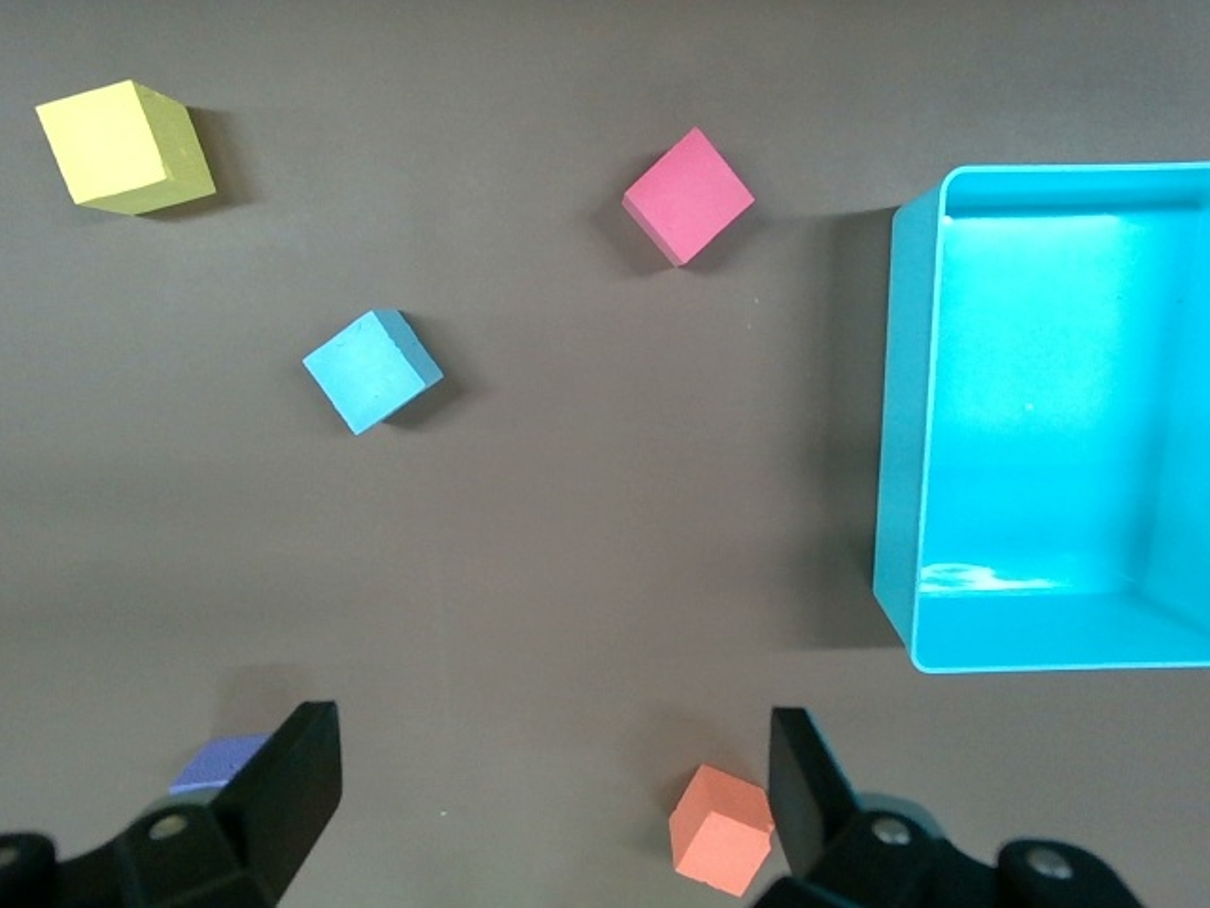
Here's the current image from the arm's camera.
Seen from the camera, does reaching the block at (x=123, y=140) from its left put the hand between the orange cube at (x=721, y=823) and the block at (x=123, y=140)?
no
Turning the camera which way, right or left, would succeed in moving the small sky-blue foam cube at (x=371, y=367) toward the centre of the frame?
left
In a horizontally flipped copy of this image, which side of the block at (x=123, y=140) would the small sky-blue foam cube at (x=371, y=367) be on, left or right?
left
